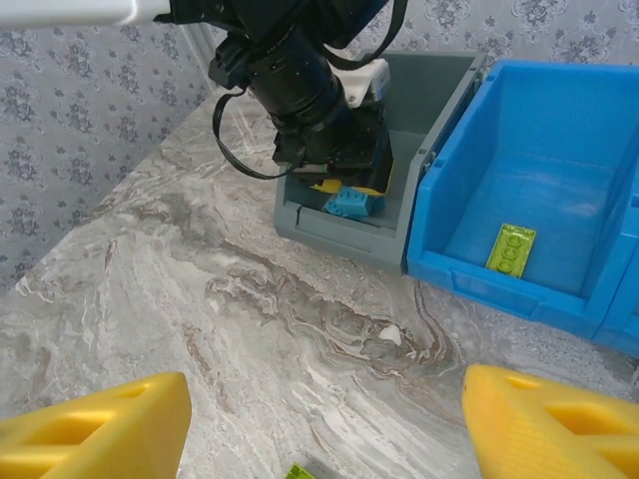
1. Please report the distance between the lens and the lime green plate located at column 511, row 249. Reply in plain English.
About 372 mm.
2. Which is the more faraway one, the surface at column 115, row 157 or the surface at column 544, row 115? Reply in plain English.
The more distant is the surface at column 115, row 157.
3. what is distance of the surface at column 351, row 71 to the camera
Reply in plain English.
It's roughly 347 mm from the lens.
4. Find the depth of the surface at column 199, row 407. Reply in plain English.
I'd say 367 mm.
5. Distance of the surface at column 305, row 156 from the lens? Reply in plain English.
319 mm from the camera.
6. From where this photo was taken, how far away is the surface at column 585, row 252? Reply in plain English.
The depth is 365 mm.
7. camera to the surface at column 310, row 443 distance pls
Reply in plain English.
Around 324 mm.
